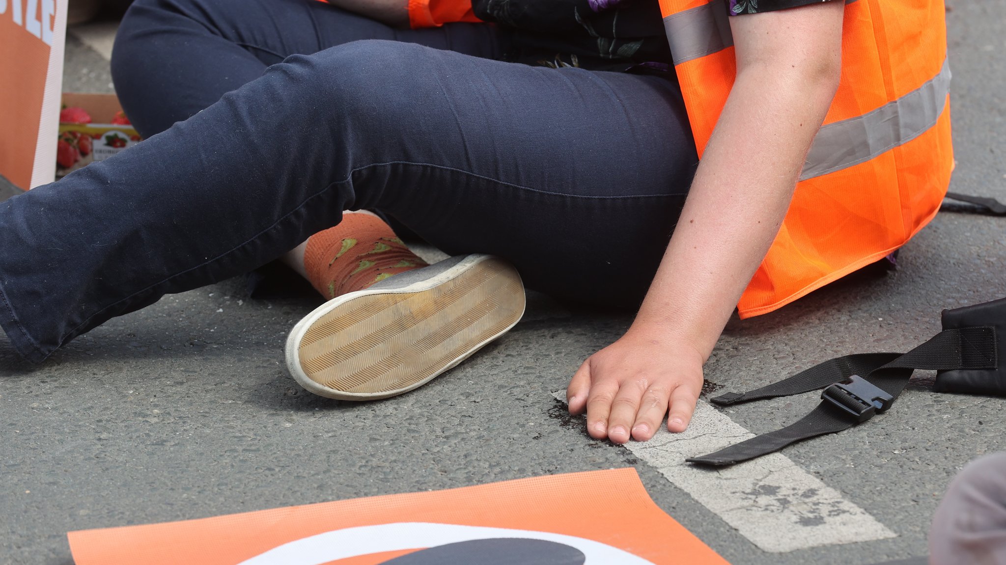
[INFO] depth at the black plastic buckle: 136cm
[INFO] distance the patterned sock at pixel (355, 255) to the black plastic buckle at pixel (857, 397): 58cm
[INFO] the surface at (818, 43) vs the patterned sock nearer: The surface at (818, 43)
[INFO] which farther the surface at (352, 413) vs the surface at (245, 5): The surface at (245, 5)
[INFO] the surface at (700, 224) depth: 138cm
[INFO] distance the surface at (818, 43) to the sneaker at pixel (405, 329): 49cm
